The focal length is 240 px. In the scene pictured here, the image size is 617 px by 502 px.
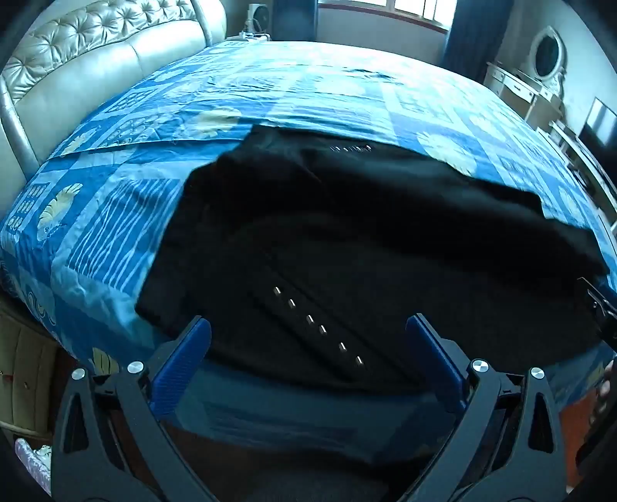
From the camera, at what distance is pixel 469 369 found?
0.06 metres

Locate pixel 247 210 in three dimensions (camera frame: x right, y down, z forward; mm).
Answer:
(-58, -38, 220)

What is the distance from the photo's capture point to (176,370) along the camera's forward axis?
72mm

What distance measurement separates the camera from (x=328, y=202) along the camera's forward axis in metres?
0.22

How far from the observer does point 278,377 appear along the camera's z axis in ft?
0.49

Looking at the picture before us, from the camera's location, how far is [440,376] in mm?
71

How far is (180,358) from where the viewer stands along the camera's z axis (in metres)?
0.08

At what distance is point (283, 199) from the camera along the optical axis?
218 mm

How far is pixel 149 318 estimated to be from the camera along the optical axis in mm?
151

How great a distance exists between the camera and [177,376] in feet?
0.23
